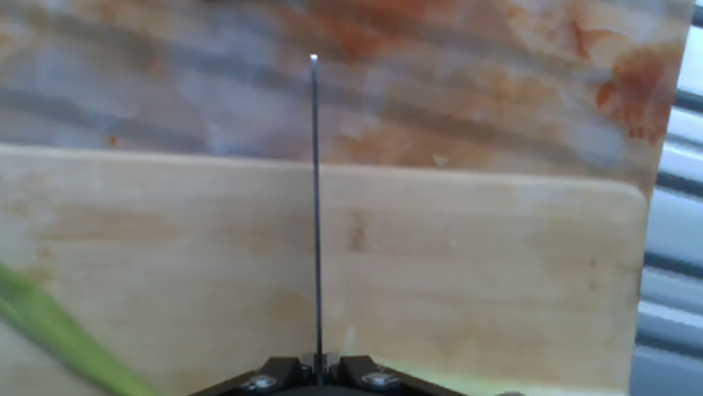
Q: How far off is pixel 584,304 from whoever took this picture? Measure in centimeters. Leave out the unit.
A: 28.1
Q: depth of pixel 279,100
Measure in centimeters. Leave out the unit.
A: 28.1
Q: Estimate depth: pixel 473,156. Measure in centimeters. Leave out the unit.
A: 28.8
Q: Using depth, how far is pixel 684,122 from pixel 584,304? Measure in centimeters. Leave out the unit.
A: 10.0
Q: What's the range from the camera to pixel 353,43? Measure in centimeters. Leave out the unit.
A: 28.1
Q: What's the depth of pixel 472,273 in this frame? Measure in centimeters. Leave out the unit.
A: 27.7
